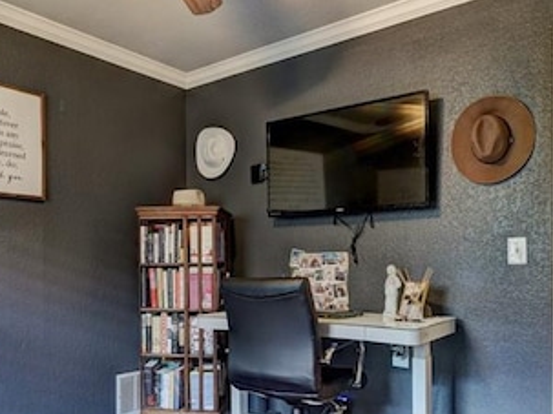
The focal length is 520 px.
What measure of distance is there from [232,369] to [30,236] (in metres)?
1.31

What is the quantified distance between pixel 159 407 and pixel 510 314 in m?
2.00

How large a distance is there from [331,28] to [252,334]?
1785 mm

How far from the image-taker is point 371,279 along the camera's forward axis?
2.88m

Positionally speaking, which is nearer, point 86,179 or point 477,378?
point 477,378

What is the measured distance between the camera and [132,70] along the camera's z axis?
3425 mm

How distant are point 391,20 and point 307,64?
53 cm

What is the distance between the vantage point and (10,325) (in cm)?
258

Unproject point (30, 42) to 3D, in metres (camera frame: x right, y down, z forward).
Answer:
(-1.35, -0.88, 2.87)

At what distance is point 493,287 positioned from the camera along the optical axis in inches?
99.5

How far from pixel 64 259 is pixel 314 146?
1.56m

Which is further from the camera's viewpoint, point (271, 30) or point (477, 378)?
point (271, 30)

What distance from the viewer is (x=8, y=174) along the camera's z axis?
265 centimetres

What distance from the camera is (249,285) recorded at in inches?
91.6

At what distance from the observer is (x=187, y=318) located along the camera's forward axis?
3.06 meters

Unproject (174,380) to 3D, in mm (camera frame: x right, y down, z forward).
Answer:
(-626, 1056, 3018)

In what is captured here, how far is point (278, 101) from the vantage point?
132 inches

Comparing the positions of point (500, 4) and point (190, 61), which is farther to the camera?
point (190, 61)

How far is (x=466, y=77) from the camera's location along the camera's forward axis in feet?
8.86

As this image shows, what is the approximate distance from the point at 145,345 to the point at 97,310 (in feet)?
1.18

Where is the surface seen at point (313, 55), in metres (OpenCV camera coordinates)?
(0.20, -0.87, 3.22)
